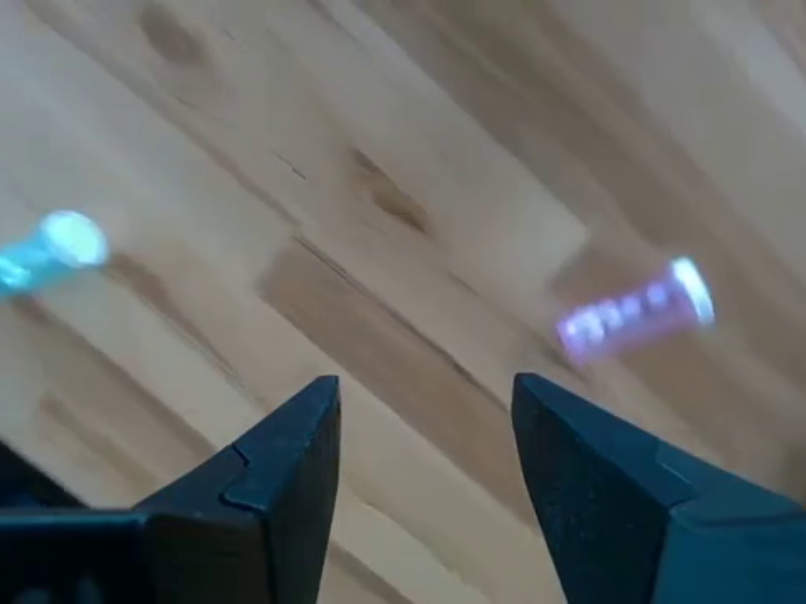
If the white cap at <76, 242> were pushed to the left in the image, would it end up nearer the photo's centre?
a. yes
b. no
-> b
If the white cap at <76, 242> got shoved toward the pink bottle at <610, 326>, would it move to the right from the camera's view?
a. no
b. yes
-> b
